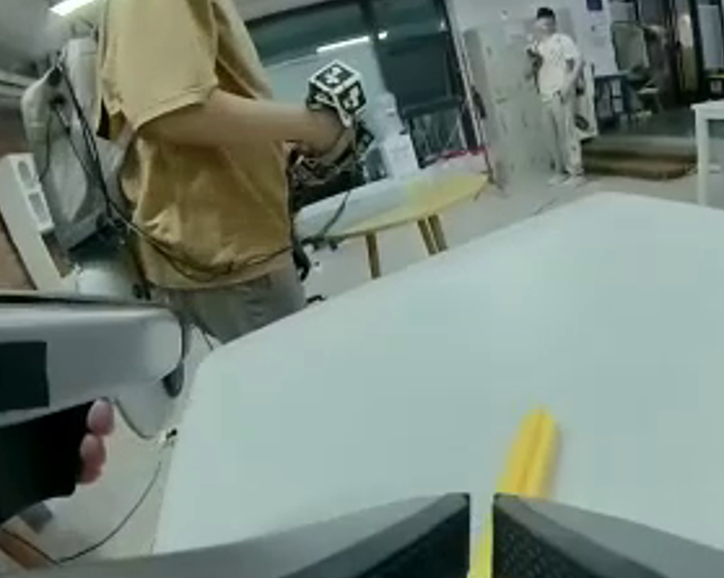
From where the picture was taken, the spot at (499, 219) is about 321 centimeters away.
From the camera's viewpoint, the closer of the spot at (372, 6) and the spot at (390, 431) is the spot at (390, 431).
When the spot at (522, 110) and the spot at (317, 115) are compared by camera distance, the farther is the spot at (522, 110).
